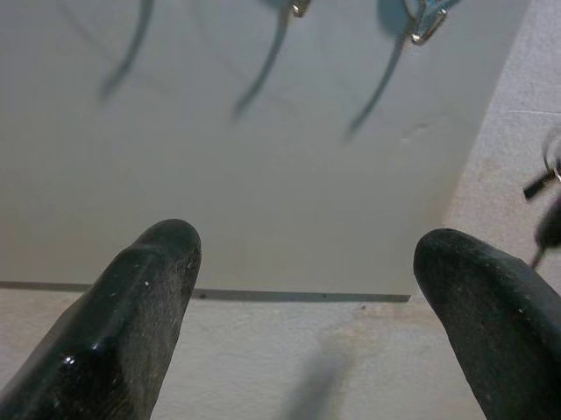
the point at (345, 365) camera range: 0.296 meters.
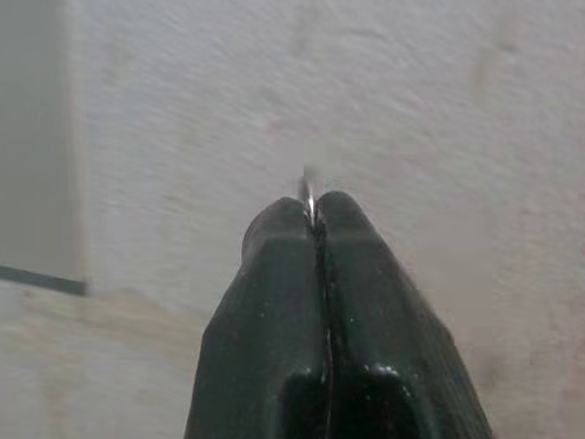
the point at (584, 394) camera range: 0.186 meters.
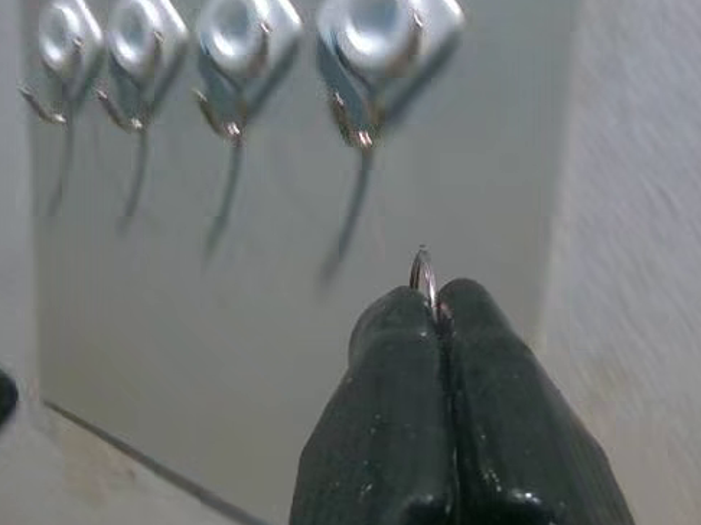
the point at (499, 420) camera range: 0.061 meters.
